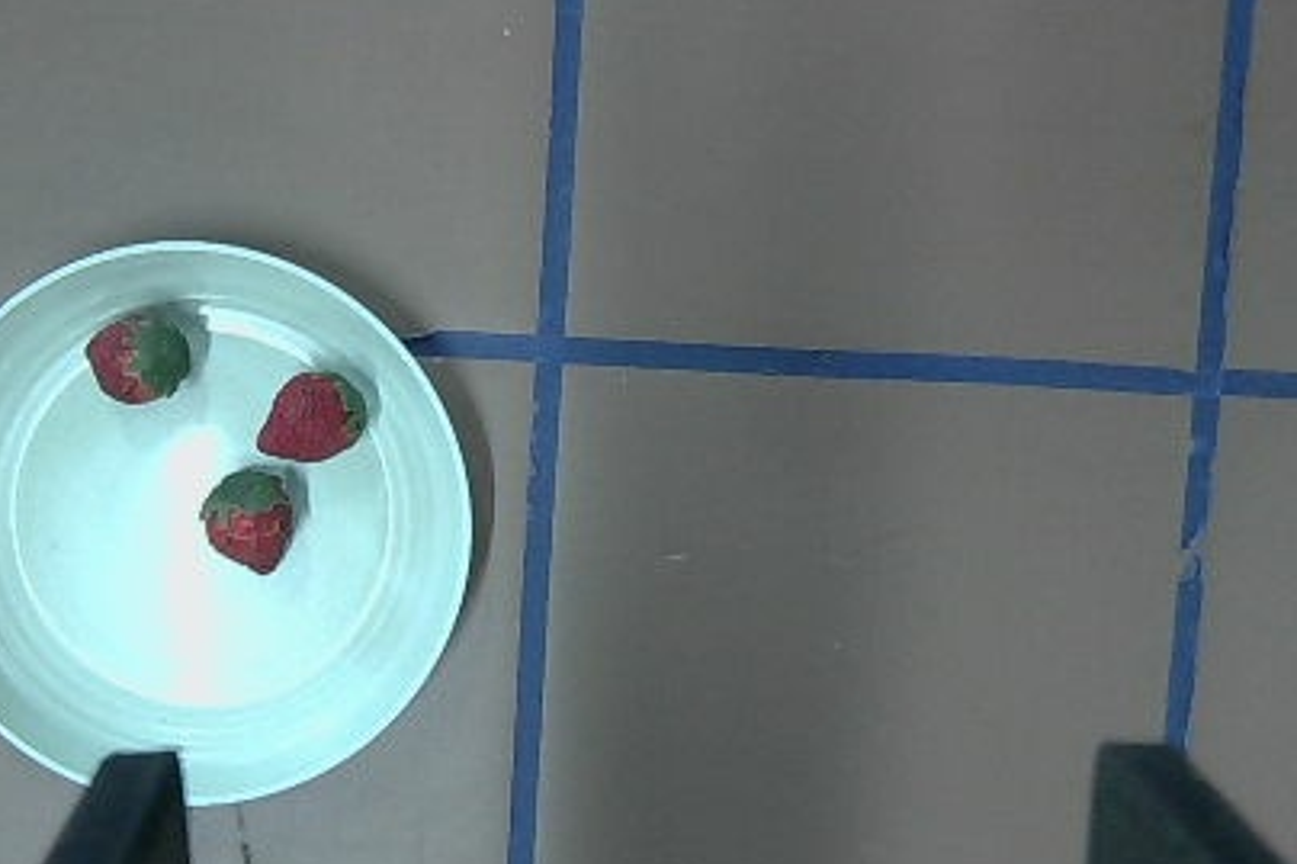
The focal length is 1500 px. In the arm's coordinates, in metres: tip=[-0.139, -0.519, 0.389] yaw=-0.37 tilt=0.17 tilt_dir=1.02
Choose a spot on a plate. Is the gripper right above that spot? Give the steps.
Plate: at (52, 615)
Spot straight below the gripper: (554, 475)
Offset right in the image ~ -0.184 m
Offset up in the image ~ -0.047 m
Image right, in the arm's axes = (cos(yaw), sin(yaw)) = (cos(-0.37), sin(-0.37)) = (0.932, -0.362)
Image up, in the arm's axes = (-sin(yaw), cos(yaw)) = (0.362, 0.932)
Move = offset right * image right + offset up * image up = -0.184 * (0.932, -0.362) + (-0.047) * (0.362, 0.932) = (-0.189, 0.023) m
Goal = tip + move = (-0.139, -0.519) + (-0.189, 0.023) = (-0.328, -0.496) m
Length of the move = sqrt((-0.189)**2 + 0.023**2) = 0.190 m
Lined up (within 0.02 m)? 0.190 >= 0.02, so no
